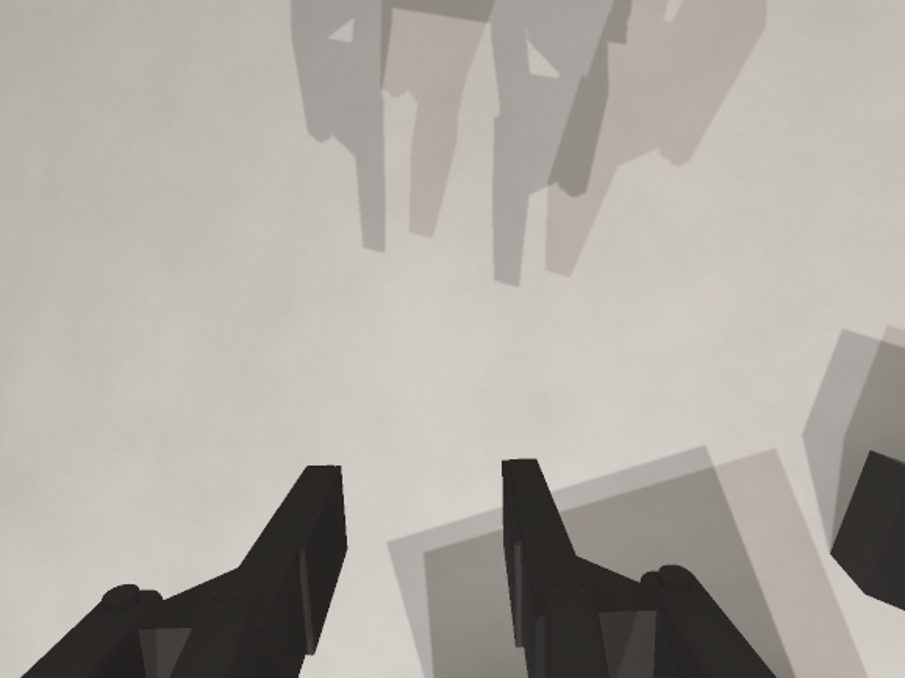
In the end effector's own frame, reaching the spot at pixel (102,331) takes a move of 13.3 centimeters to the left, 1.2 centimeters up and 12.0 centimeters forward.
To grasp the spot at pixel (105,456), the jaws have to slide left.
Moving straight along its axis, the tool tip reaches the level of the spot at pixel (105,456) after 10.6 centimeters.
